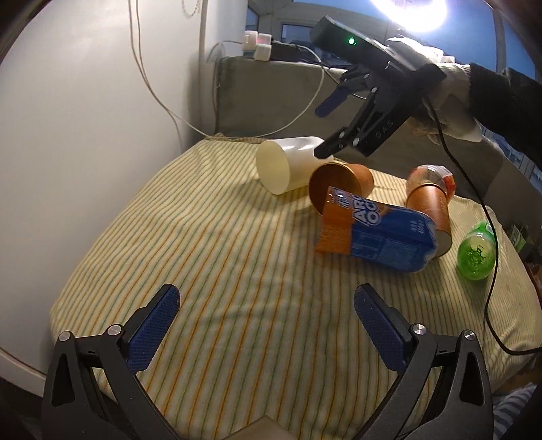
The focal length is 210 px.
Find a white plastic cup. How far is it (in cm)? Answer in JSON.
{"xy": [287, 164], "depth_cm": 23.9}
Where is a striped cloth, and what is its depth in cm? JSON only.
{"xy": [266, 333], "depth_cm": 14.1}
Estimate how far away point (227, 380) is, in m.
0.111
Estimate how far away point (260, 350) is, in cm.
13.1
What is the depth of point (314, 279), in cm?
18.3
